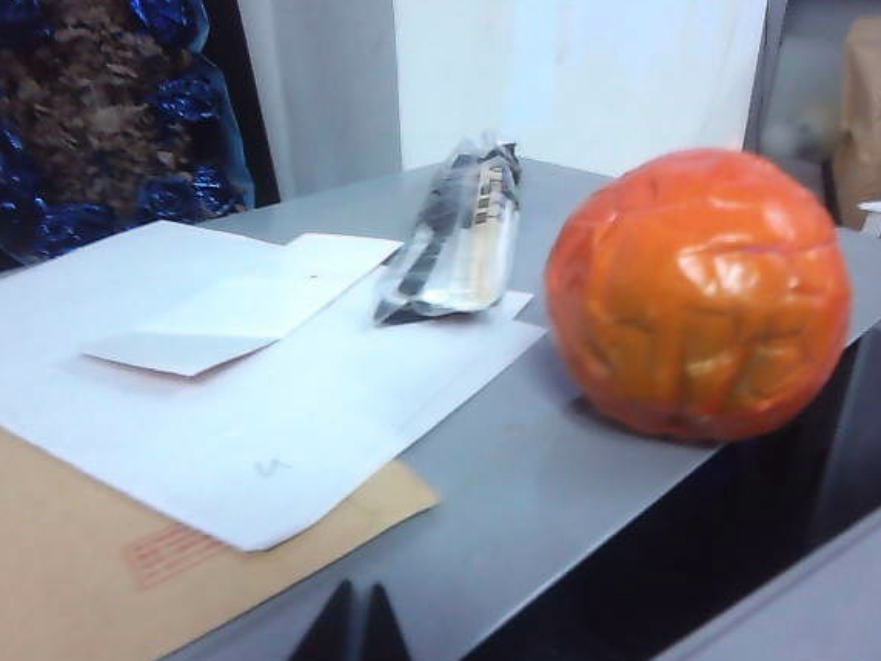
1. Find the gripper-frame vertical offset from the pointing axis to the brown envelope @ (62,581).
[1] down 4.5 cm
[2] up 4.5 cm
[1]
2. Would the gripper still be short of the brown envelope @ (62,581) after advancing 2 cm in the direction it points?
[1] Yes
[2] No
[1]
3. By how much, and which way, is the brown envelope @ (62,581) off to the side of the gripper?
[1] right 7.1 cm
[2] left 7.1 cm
[2]
